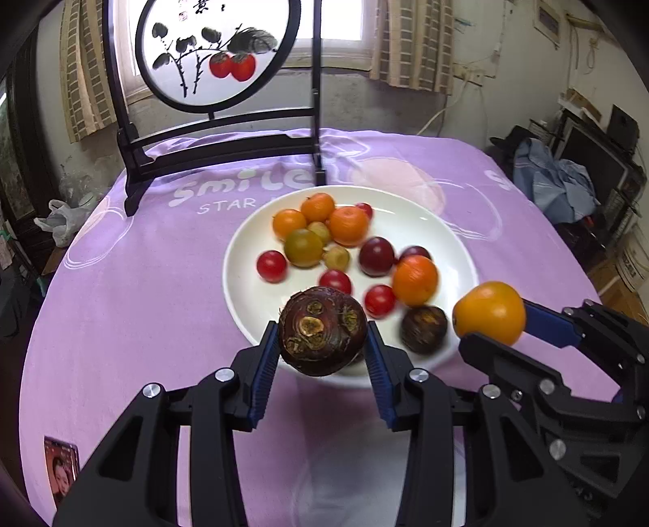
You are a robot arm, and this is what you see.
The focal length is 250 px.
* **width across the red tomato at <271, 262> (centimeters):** 3.0
